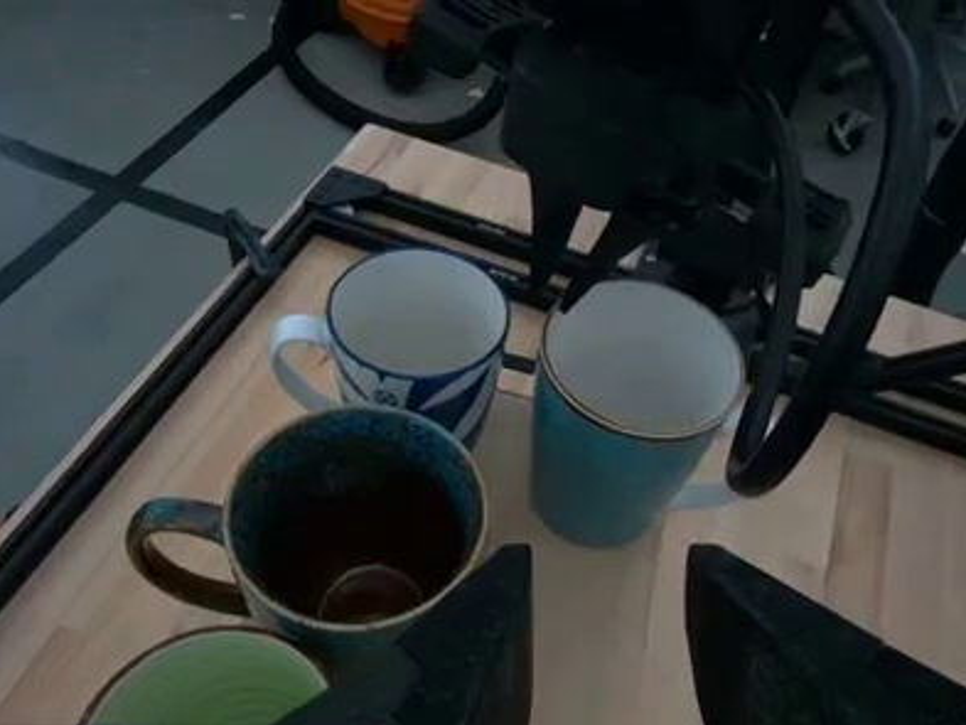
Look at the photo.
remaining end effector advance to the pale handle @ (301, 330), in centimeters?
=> Approximately 27.0 centimeters.
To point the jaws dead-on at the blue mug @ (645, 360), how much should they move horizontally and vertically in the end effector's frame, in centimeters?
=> Right 3.3 centimeters, then down 3.0 centimeters.
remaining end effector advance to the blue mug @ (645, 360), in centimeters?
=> Approximately 25.8 centimeters.
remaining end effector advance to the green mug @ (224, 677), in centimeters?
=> Approximately 13.5 centimeters.
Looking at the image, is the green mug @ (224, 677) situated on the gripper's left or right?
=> Left.
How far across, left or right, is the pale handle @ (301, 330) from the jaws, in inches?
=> Left 5.0 inches.
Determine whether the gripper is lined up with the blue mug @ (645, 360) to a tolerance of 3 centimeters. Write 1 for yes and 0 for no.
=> 0
